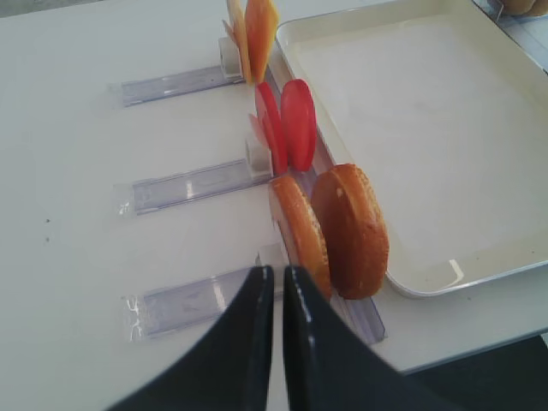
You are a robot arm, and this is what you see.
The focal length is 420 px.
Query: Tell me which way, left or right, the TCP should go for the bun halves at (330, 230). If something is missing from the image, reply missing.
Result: right
